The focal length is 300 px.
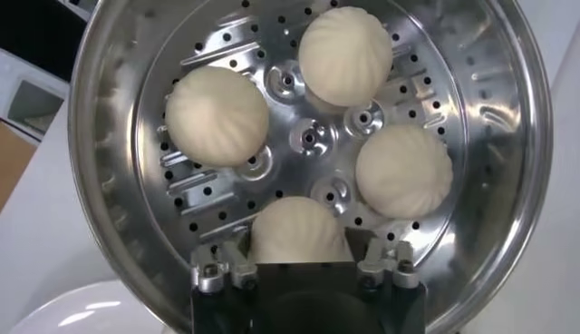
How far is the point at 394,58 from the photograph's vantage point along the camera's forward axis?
0.847 ft

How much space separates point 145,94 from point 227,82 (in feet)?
0.236

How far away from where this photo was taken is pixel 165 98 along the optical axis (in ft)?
0.779

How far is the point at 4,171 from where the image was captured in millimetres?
1074

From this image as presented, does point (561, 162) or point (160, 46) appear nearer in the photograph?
point (160, 46)

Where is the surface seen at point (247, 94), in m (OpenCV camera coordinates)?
(-0.032, -0.055, 0.213)

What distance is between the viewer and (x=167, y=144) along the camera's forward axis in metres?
0.239

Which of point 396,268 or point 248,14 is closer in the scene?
point 396,268

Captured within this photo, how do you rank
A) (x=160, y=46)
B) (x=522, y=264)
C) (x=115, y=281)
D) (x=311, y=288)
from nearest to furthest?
(x=311, y=288) < (x=160, y=46) < (x=115, y=281) < (x=522, y=264)

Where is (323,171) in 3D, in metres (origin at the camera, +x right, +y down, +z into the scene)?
(0.026, 0.000, 0.250)

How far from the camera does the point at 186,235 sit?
0.771 feet

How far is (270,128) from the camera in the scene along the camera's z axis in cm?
24.9

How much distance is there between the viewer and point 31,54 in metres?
0.699

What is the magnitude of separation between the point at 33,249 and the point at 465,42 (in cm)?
51.1

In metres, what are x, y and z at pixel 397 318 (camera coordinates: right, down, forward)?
(0.045, 0.063, 0.128)

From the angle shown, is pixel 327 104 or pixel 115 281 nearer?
pixel 327 104

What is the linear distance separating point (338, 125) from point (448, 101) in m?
0.097

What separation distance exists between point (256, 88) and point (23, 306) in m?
0.396

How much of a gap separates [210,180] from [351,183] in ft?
0.380

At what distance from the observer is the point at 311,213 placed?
0.233m

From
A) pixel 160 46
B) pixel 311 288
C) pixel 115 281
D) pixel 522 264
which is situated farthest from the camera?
pixel 522 264

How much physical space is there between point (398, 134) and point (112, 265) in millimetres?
210

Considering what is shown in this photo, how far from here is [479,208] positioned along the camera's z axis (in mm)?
223
